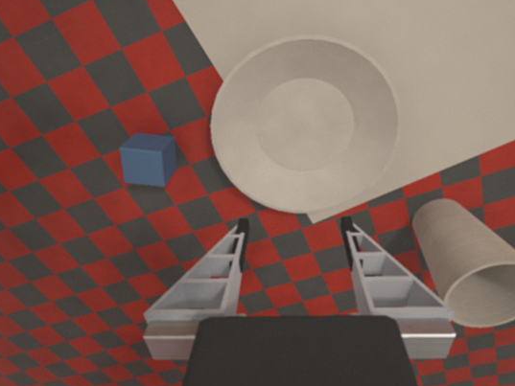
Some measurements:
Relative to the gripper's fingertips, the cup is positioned 13.4 centimetres to the right, 6.9 centimetres down and 4.7 centimetres forward.
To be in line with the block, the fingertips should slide 11.5 centimetres to the left.
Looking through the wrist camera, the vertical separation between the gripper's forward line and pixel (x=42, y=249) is 14.3 centimetres down.
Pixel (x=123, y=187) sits 21.4 centimetres from the gripper's fingertips.
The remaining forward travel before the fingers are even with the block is 9.0 centimetres.
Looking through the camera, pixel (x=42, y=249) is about 32.4 centimetres away.
